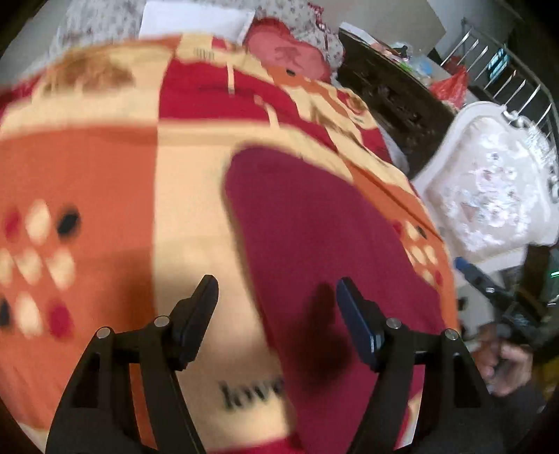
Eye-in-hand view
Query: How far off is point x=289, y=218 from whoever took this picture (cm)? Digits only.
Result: 17.8
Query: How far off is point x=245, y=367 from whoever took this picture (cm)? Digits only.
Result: 13.9
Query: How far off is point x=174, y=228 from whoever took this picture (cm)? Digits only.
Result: 16.2
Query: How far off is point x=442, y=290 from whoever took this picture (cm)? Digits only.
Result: 30.3
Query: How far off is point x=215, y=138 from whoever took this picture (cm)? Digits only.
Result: 21.0
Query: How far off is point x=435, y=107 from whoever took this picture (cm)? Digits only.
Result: 66.7
